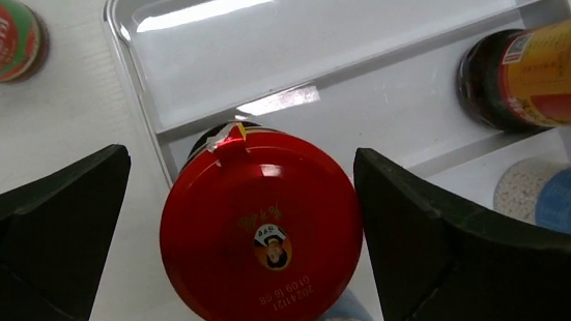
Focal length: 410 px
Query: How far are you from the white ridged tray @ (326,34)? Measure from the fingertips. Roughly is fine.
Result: 15 cm.
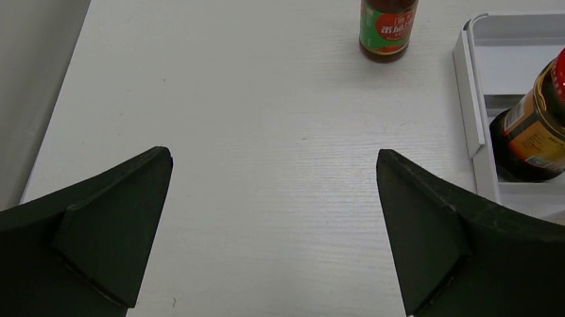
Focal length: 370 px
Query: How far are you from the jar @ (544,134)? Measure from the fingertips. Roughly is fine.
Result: 20 cm.
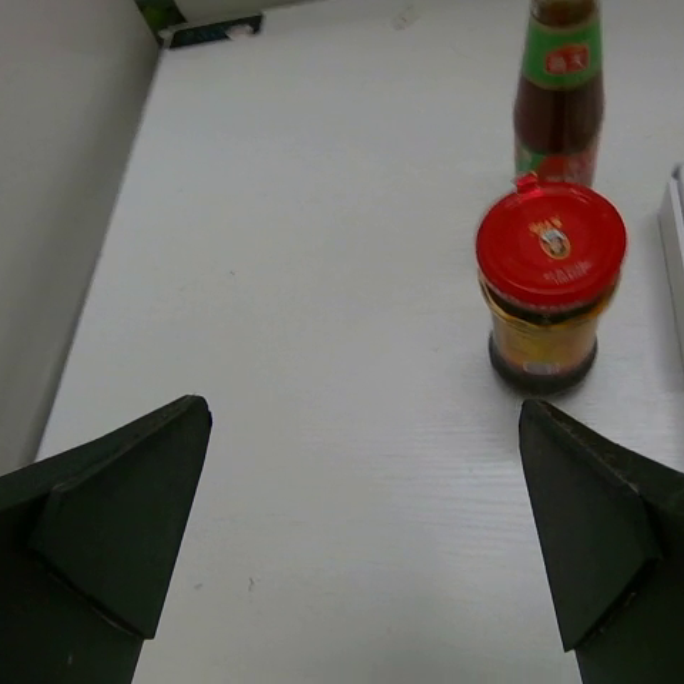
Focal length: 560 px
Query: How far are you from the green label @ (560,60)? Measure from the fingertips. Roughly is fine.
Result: 23 cm.
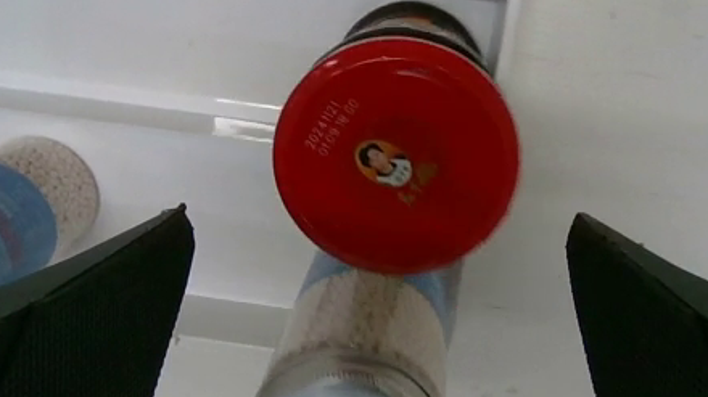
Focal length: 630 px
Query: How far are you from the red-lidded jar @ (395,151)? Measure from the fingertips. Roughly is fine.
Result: 2 cm.
